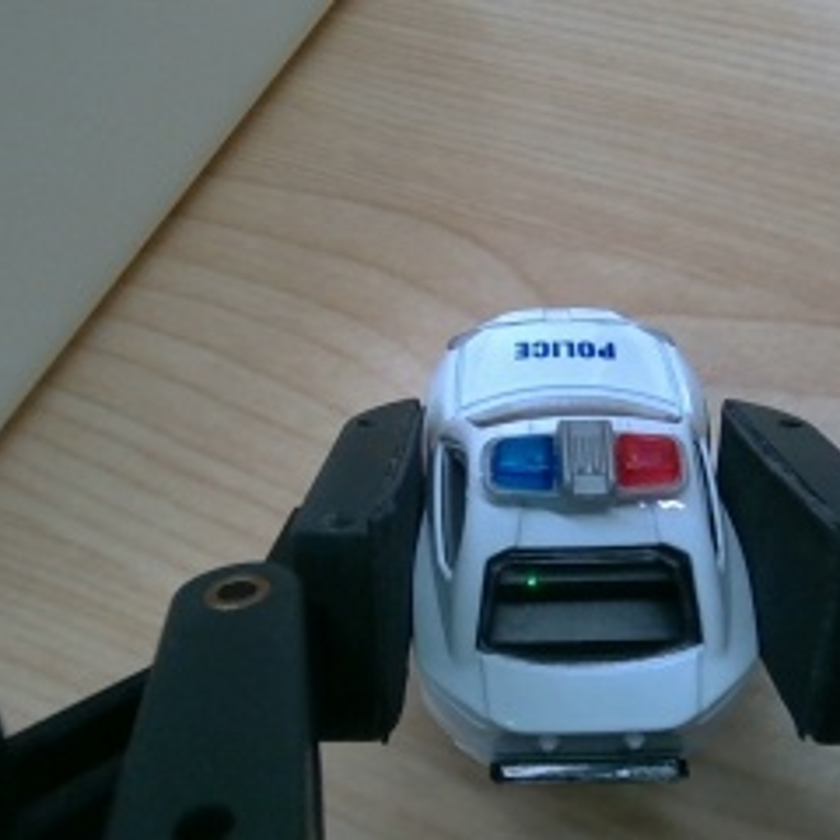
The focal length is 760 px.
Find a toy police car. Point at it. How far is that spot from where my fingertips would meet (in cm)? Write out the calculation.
Where the fingertips would meet: pixel (565, 477), depth ≈ 11.2 cm
Toy police car: pixel (568, 540), depth ≈ 7.9 cm
Forward = object depth − fingertip depth = 7.9 − 11.2 = -3.3 cm
Right of the fingertips ≈ -0.2 cm
Down from the fingertips ≈ 0.4 cm
Total distance = √(forward² + right² + down²) = √((-3.3)² + (-0.2)² + 0.4²) = 3.3 cm
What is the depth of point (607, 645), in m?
0.08
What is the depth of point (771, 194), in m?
0.14
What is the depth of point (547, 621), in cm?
7.7
